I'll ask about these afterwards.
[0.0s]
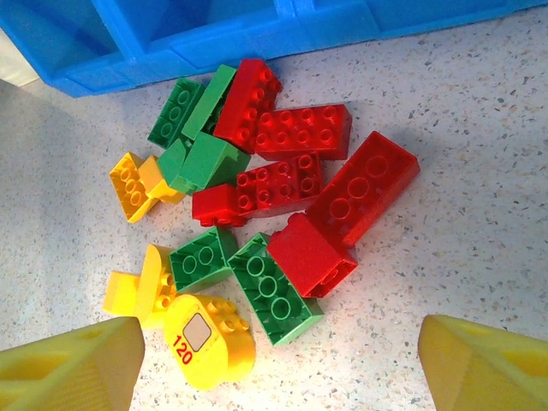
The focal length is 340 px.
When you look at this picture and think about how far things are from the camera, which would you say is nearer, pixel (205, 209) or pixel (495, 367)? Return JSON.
{"value": "pixel (495, 367)"}
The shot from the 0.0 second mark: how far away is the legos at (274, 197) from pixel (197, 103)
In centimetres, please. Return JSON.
{"value_cm": 10.6}
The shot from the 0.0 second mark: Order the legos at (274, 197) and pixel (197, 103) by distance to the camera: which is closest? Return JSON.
{"value": "legos at (274, 197)"}
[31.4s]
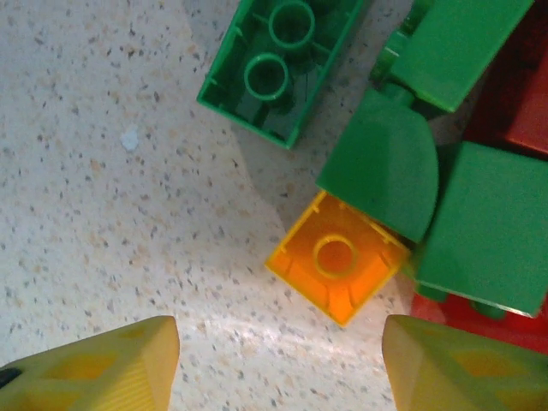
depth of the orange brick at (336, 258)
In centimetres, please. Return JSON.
{"value_cm": 10.2}
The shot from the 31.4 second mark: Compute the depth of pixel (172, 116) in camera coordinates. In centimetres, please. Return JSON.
{"value_cm": 12.6}
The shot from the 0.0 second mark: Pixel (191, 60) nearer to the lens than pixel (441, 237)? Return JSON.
{"value": false}
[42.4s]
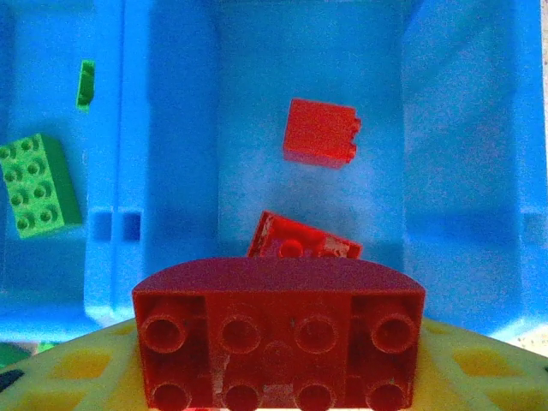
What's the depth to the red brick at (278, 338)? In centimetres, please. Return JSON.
{"value_cm": 7.0}
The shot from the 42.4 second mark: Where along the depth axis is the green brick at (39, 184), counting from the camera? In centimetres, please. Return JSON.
{"value_cm": 21.3}
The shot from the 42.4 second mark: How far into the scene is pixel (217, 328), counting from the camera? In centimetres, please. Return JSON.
{"value_cm": 6.9}
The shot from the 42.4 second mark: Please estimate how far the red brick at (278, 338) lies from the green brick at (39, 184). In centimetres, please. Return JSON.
{"value_cm": 21.3}
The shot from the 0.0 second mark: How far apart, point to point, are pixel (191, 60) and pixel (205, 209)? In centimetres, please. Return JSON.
{"value_cm": 13.0}
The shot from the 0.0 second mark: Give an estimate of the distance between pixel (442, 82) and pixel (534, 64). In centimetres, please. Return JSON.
{"value_cm": 4.6}
